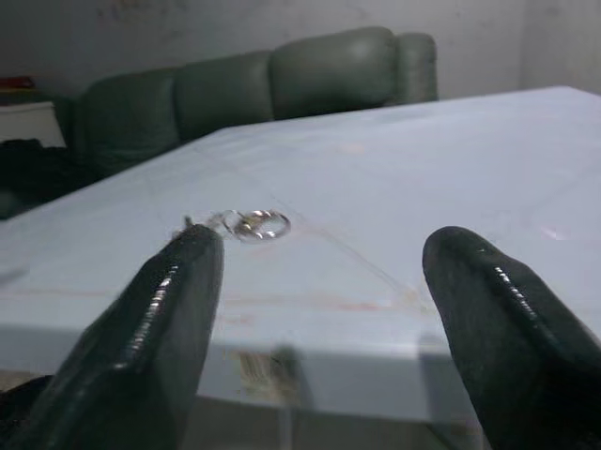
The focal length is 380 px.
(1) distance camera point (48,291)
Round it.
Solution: 0.26 m
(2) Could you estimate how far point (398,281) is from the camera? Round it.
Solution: 0.21 m
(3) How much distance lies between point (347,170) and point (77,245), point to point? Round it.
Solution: 0.28 m
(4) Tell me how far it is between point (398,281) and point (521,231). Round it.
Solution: 0.10 m
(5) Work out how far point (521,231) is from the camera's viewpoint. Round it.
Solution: 0.24 m
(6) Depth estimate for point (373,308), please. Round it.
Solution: 0.19 m
